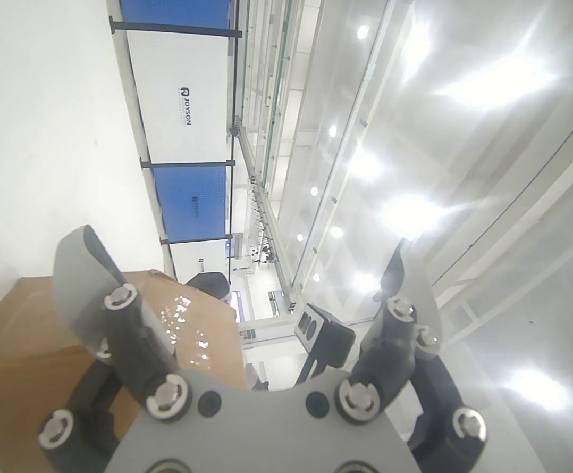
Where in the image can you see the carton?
[6, 351]

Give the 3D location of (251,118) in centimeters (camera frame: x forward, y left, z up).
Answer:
(632.3, 88.0, 299.2)

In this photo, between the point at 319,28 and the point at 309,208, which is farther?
the point at 309,208

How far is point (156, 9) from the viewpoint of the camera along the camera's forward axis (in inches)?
83.21

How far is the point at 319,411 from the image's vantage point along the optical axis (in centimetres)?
6.2

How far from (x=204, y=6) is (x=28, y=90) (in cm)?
288.6

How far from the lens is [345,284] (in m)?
7.089

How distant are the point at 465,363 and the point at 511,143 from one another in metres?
4.419

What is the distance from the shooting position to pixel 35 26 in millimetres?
158

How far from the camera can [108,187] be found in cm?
31.9

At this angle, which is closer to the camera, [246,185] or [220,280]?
[220,280]

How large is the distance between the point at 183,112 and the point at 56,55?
3023 millimetres

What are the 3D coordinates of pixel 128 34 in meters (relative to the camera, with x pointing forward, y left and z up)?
(2.198, 1.531, 1.966)

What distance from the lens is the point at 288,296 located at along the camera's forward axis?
720.6 centimetres

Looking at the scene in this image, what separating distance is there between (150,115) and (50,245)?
3200mm

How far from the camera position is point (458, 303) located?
600.0 cm

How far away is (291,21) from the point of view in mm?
4901

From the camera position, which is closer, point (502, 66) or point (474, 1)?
point (474, 1)
